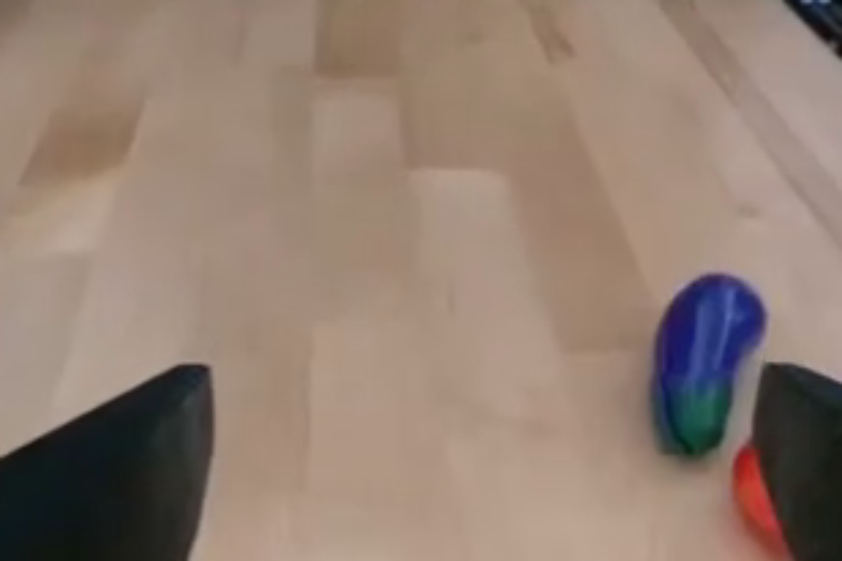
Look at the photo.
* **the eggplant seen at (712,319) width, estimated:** 2.9 cm
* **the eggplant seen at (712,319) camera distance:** 31.5 cm
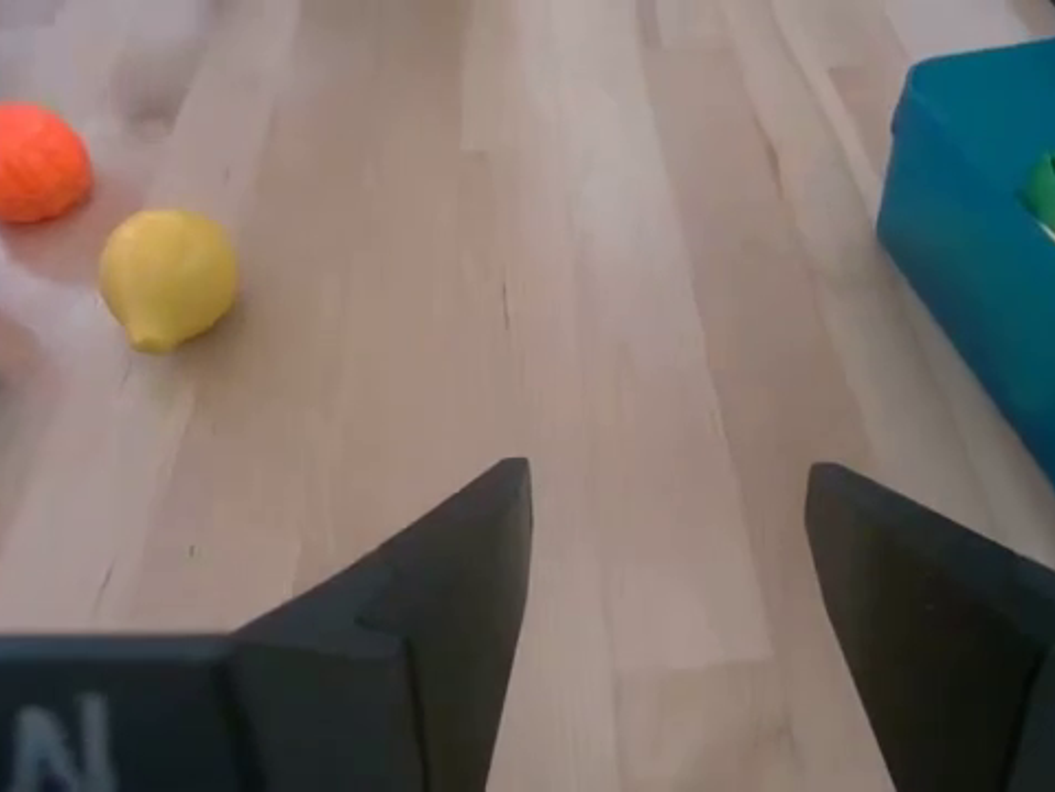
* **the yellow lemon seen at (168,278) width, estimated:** 4.6 cm
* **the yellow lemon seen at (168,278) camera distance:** 24.8 cm
